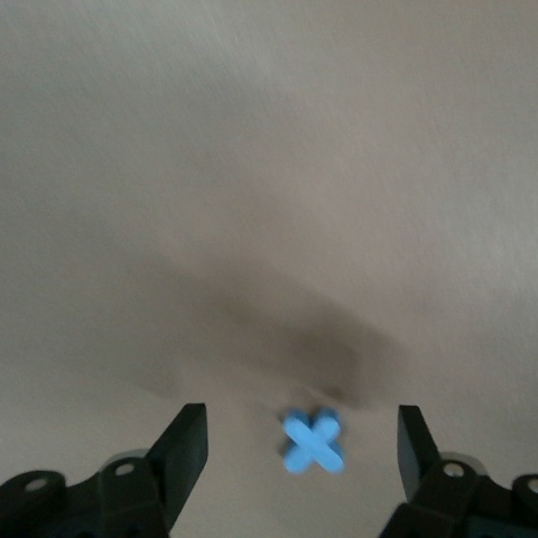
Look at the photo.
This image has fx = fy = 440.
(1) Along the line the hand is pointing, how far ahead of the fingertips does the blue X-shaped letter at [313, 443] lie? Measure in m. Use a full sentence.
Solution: Only counting the approach direction, the blue X-shaped letter at [313, 443] is forward of the fingertip plane by 0.011 meters.
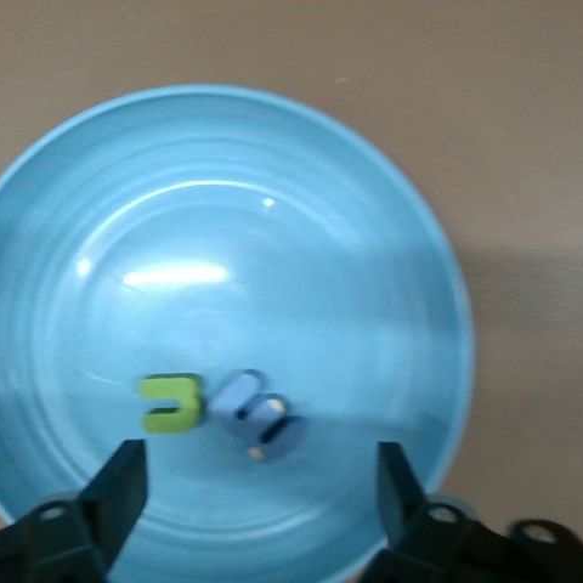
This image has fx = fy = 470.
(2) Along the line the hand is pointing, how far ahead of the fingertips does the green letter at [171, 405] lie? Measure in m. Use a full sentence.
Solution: Only counting the approach direction, the green letter at [171, 405] is forward of the fingertip plane by 0.032 meters.
